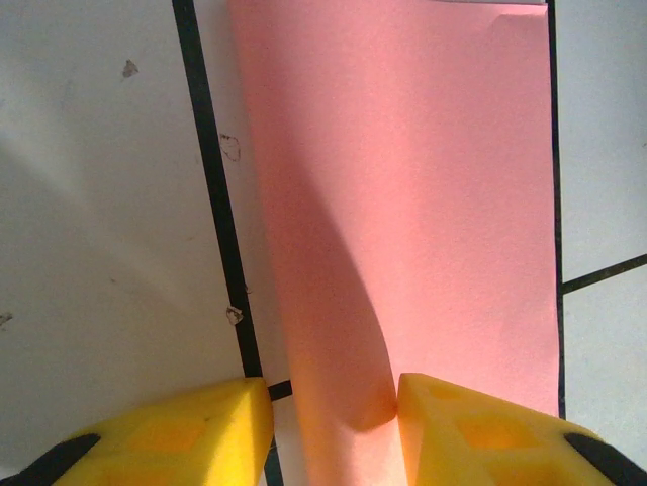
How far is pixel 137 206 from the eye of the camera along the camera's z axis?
0.08 metres

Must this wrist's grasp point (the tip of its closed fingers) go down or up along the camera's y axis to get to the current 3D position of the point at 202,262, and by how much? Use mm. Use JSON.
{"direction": "up", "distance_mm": 31}

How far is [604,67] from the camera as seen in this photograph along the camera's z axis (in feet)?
0.40

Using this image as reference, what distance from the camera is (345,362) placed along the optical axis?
3.76 inches

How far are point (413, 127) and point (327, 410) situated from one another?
0.07 meters

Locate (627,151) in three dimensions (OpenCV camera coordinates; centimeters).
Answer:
(10.2, -3.1, 13.2)

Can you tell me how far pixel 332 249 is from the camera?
9.2 centimetres

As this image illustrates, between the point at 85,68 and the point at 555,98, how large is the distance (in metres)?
0.12

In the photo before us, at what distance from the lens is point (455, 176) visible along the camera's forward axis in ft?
0.34

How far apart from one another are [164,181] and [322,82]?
40 mm

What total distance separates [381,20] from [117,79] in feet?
0.19

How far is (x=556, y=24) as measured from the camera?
113 mm

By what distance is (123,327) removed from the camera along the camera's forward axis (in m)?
0.08

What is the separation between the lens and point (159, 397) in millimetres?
83

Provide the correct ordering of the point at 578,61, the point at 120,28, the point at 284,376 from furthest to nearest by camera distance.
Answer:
the point at 578,61
the point at 284,376
the point at 120,28

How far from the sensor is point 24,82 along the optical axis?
2.65 inches

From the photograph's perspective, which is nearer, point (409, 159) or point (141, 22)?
point (141, 22)

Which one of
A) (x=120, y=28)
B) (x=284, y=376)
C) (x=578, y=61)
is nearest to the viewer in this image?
(x=120, y=28)

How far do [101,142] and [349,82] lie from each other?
5.2 cm

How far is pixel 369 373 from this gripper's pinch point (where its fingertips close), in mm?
12

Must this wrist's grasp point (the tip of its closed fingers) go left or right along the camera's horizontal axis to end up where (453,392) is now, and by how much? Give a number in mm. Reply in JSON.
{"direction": "right", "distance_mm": 25}

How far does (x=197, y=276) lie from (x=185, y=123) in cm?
3.1

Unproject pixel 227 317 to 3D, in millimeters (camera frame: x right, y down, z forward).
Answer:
(-20, 16, 86)

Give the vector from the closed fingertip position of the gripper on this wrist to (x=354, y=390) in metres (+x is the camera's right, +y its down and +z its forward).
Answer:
(0.007, 0.001, 0.003)

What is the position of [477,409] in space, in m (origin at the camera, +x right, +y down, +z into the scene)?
(0.028, 0.030, 0.072)

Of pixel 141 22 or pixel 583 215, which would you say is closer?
pixel 141 22

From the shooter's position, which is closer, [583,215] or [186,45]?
[186,45]
